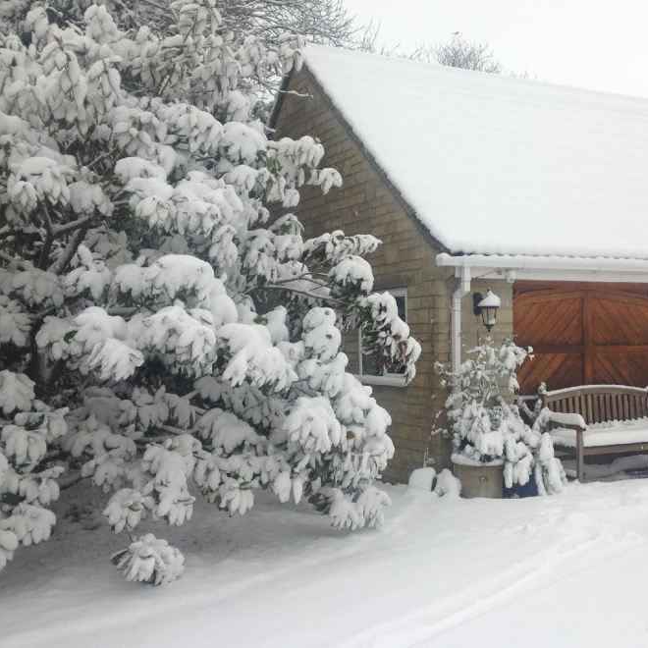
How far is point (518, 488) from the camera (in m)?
8.27
